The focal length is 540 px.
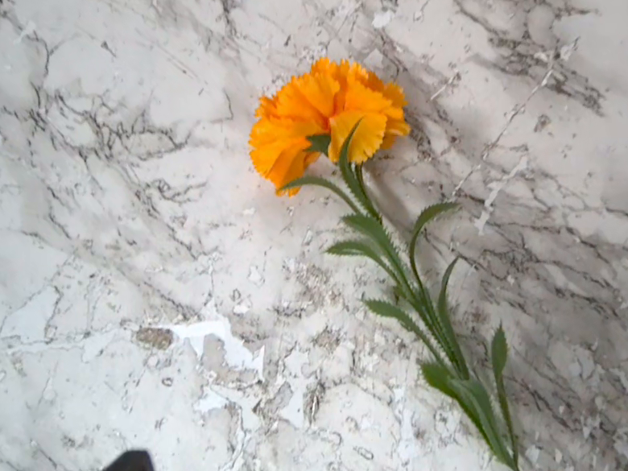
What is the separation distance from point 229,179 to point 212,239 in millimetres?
29

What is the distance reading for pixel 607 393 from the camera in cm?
23.1

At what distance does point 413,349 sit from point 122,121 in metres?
0.184

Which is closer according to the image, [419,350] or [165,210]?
[419,350]

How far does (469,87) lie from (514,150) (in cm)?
3.9

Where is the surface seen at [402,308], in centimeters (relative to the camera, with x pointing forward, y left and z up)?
(25.3, -4.3, -3.1)

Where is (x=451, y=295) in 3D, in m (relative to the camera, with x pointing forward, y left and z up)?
(0.251, -0.066, -0.025)

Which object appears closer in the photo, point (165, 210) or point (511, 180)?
point (511, 180)

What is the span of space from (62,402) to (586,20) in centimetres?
31.2

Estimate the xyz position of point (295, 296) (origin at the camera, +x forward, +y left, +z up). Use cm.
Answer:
(26.3, 0.6, -2.6)

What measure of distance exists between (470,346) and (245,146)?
14.3 cm

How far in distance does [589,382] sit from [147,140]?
0.790 feet

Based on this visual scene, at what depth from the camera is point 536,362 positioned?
238 millimetres

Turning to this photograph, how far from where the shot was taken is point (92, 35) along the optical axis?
0.308 m

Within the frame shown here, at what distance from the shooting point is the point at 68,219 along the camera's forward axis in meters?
0.290

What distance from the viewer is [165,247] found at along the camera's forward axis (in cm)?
27.9

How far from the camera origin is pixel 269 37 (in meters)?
0.291

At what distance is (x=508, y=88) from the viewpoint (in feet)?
0.866

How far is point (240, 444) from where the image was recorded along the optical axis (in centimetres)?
25.5

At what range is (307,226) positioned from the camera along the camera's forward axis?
0.268 meters
